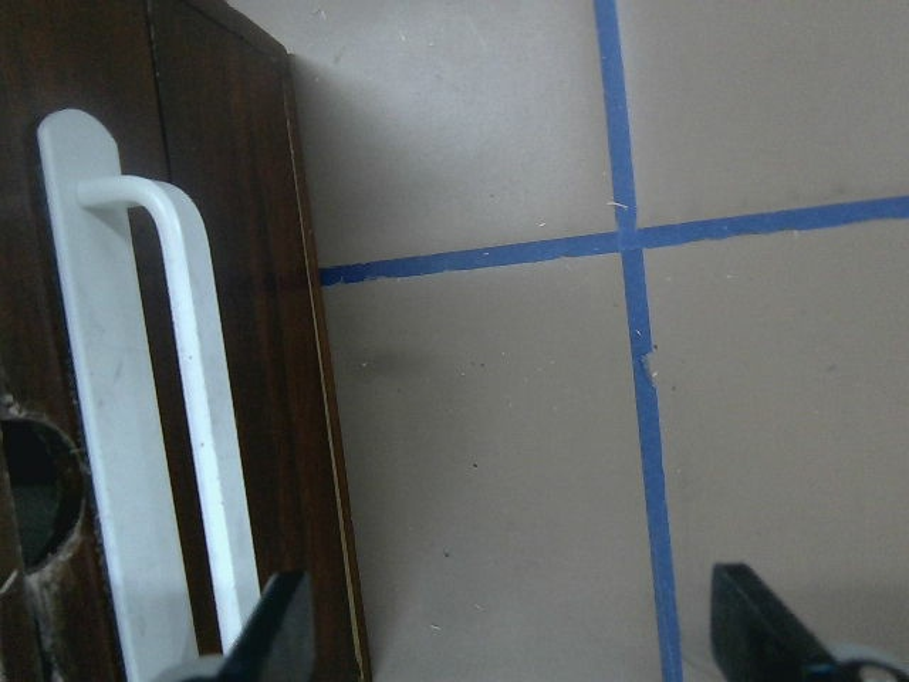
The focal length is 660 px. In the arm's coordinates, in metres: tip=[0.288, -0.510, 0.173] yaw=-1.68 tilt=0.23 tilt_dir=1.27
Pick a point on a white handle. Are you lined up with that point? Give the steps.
White handle: at (90, 195)
Where the gripper would land: (560, 439)
Offset right in the image ≈ -0.120 m
Offset up in the image ≈ 0.100 m
Image right, in the arm's axes = (cos(yaw), sin(yaw)) = (cos(-1.68), sin(-1.68)) = (-0.109, -0.994)
Image up, in the arm's axes = (-sin(yaw), cos(yaw)) = (0.994, -0.109)
Move = offset right * image right + offset up * image up = -0.120 * (-0.109, -0.994) + 0.100 * (0.994, -0.109) = (0.112, 0.108) m
Goal = tip + move = (0.288, -0.510) + (0.112, 0.108) = (0.400, -0.402) m
Distance to move = sqrt(0.112^2 + 0.108^2) = 0.156 m
Lined up (within 0.02 m)? 0.156 >= 0.02, so no
